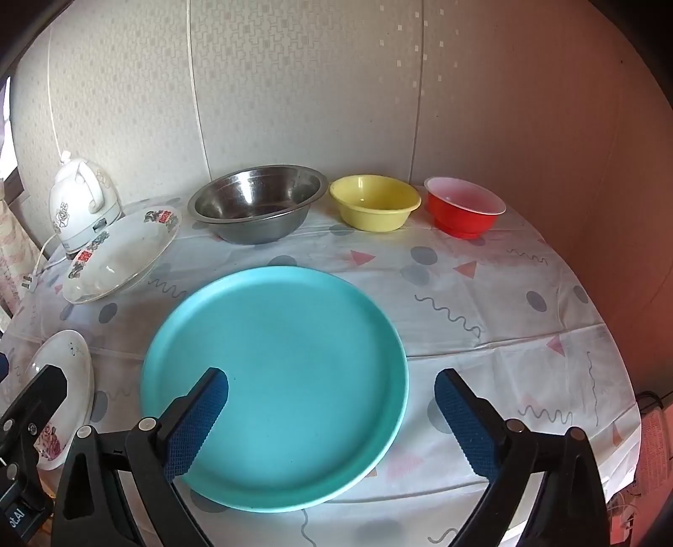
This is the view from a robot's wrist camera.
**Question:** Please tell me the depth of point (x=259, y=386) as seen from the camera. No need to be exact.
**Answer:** 17 centimeters

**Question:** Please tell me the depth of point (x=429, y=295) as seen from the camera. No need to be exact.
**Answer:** 23 centimeters

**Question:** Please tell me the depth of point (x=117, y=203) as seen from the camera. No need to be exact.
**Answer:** 36 centimeters

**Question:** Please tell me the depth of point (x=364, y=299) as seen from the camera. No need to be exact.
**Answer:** 22 centimeters

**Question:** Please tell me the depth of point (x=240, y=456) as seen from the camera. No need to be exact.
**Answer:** 14 centimeters

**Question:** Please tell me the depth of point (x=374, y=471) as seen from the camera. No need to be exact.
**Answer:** 13 centimeters

